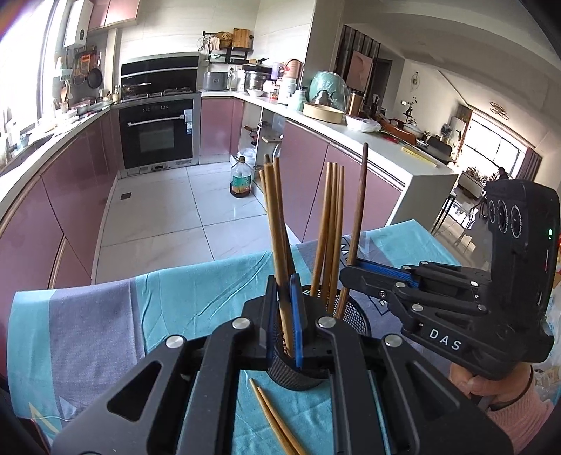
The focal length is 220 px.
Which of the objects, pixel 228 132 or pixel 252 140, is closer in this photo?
pixel 252 140

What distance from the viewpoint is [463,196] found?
3187mm

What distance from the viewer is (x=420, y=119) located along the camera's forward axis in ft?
12.89

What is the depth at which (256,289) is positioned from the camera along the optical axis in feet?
0.94

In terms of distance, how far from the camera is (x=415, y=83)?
3253 mm

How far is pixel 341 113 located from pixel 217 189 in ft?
4.08

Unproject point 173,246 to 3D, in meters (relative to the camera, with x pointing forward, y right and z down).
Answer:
(1.241, -0.688, 0.127)

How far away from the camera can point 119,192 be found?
155.0cm

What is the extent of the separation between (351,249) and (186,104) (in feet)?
6.87

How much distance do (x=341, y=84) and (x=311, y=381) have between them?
1654 mm

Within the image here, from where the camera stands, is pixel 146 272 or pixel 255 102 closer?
pixel 146 272

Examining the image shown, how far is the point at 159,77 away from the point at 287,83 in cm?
142.2

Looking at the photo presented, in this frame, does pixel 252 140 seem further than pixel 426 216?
Yes

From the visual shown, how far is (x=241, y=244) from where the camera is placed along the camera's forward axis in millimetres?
1356

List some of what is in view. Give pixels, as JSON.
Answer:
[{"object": "black mesh holder", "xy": [354, 315]}, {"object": "light wooden chopstick", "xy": [277, 238]}, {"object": "blue-cloth bench", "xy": [105, 315]}]

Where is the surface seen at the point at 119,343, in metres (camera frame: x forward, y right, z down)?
(0.175, -0.196, 0.141)

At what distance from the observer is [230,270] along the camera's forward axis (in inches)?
11.66

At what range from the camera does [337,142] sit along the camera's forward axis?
0.84 m
